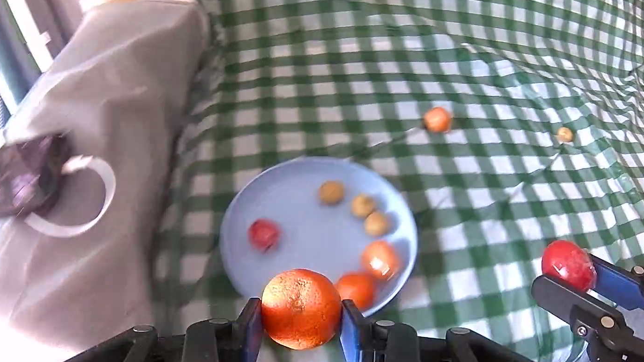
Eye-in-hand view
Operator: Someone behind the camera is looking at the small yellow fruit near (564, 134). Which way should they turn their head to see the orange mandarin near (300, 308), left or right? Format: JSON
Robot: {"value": "left"}
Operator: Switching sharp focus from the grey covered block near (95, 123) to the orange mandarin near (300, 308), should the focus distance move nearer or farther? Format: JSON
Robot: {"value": "nearer"}
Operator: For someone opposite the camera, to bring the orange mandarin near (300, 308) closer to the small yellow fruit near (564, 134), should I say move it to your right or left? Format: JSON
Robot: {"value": "left"}
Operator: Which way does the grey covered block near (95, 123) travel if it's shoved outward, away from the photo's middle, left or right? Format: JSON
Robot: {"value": "left"}
